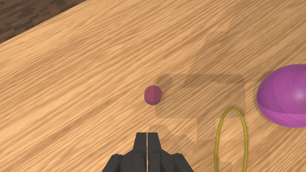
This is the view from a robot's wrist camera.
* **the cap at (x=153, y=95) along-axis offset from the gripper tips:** 2.5 inches
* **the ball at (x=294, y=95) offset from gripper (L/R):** right: 5.3 inches
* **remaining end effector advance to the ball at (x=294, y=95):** 1.0 inches
